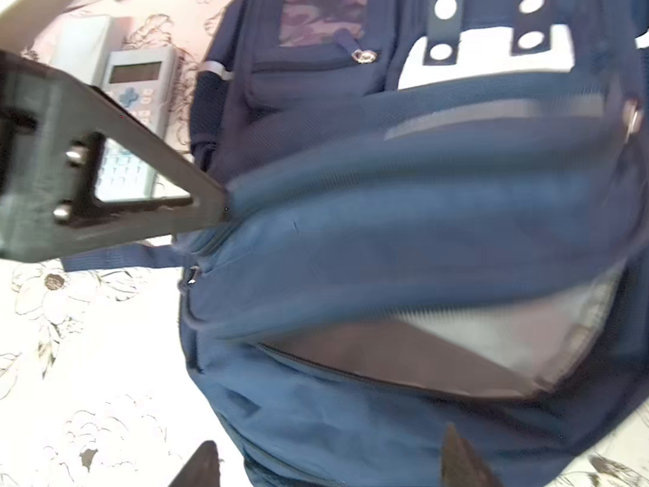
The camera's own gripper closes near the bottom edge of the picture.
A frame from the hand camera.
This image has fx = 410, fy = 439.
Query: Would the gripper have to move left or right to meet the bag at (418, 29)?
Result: Right.
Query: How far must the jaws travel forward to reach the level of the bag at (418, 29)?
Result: 11.0 in.
